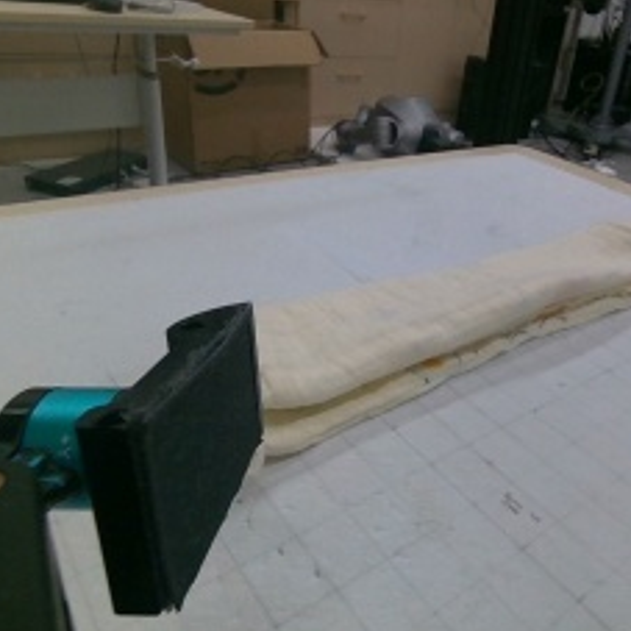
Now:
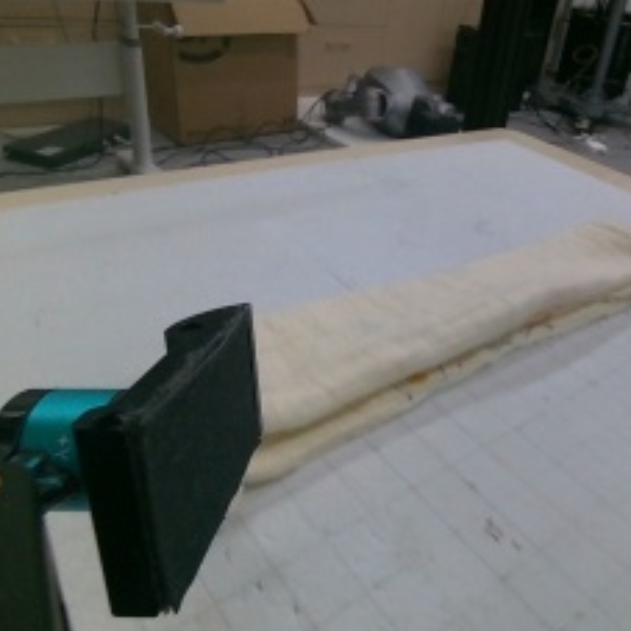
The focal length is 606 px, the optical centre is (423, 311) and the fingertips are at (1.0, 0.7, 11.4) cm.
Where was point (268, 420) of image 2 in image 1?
[289, 397]
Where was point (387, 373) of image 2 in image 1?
[405, 355]
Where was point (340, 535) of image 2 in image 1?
[360, 506]
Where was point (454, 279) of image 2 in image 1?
[468, 272]
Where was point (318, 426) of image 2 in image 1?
[337, 405]
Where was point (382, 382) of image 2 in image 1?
[399, 364]
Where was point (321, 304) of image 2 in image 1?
[337, 293]
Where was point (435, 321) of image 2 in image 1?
[450, 307]
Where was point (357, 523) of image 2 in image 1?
[376, 496]
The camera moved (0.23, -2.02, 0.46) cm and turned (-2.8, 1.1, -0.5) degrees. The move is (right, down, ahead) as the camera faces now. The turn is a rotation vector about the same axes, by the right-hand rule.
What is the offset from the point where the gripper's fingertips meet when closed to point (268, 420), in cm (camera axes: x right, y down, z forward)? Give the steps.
In image 1: (289, 397)
Lens distortion: small
Without the rotation = (289, 397) rotated by (2.8, -1.1, 0.5) degrees = (277, 366)
Disparity in y = 366 − 420 = -54 px
Pixels from centre = 366 − 311 = 55 px
Depth = (focal length × move down − pixels from centre × move ahead) ÷ disparity = (606 × (-2.02) − 55 × 0.46) ÷ (-54) = (-1224.12 − 25.3) ÷ (-54) = -1249.42 ÷ (-54) = 23.1 cm
Right of the camera = (x − centre x) × depth ÷ focal length = (268 − 423) × 23.1 ÷ 606 = -5.9 cm
Down from the camera = (y − centre y) × depth ÷ focal length = (420 − 311) × 23.1 ÷ 606 = 4.2 cm
From the fingertips = (right, down, depth) − fingertips = (-5.9, 4.2, 23.1) − (1.0, 0.7, 11.4) = (-6.9, 3.5, 11.7) cm
Between the fingers? no
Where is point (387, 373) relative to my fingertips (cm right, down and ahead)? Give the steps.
In image 1: (405, 355)
Lens distortion: small
Without the rotation = (405, 355) rotated by (2.8, -1.1, 0.5) degrees = (393, 325)
Disparity in y = 325 − 373 = -48 px
Pixels from centre = 325 − 311 = 14 px
Depth = (focal length × move down − pixels from centre × move ahead) ÷ disparity = (606 × (-2.02) − 14 × 0.46) ÷ (-48) = (-1224.12 − 6.44) ÷ (-48) = -1230.56 ÷ (-48) = 25.6 cm
Right of the camera = (x − centre x) × depth ÷ focal length = (387 − 423) × 25.6 ÷ 606 = -1.5 cm
Down from the camera = (y − centre y) × depth ÷ focal length = (373 − 311) × 25.6 ÷ 606 = 2.6 cm
From the fingertips = (right, down, depth) − fingertips = (-1.5, 2.6, 25.6) − (1.0, 0.7, 11.4) = (-2.5, 1.9, 14.2) cm
Between the fingers? no
